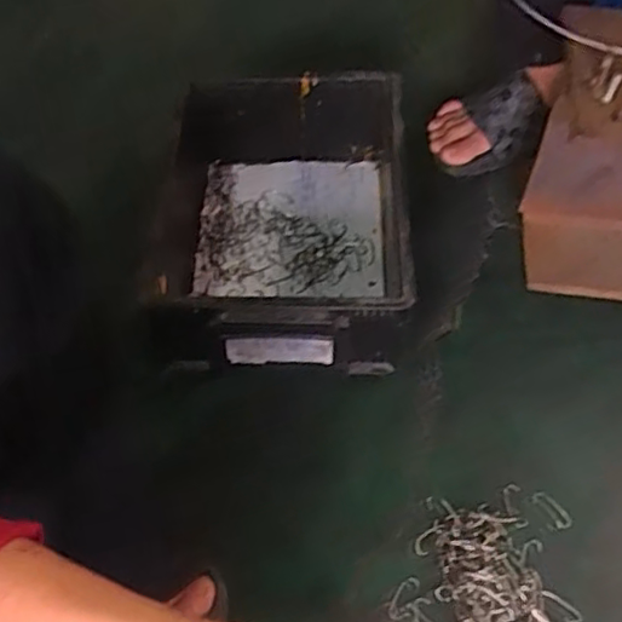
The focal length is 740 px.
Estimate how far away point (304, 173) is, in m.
0.733
